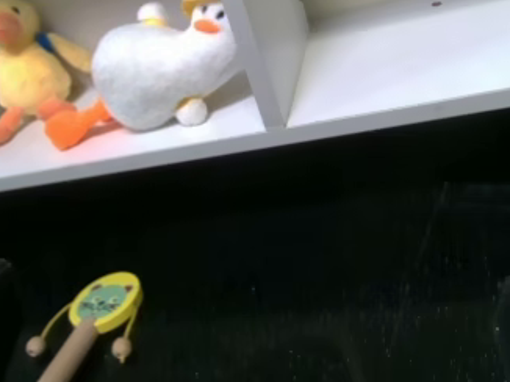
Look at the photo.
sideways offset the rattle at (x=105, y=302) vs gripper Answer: 0.111 m to the left
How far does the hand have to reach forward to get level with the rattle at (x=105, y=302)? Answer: approximately 0.168 m
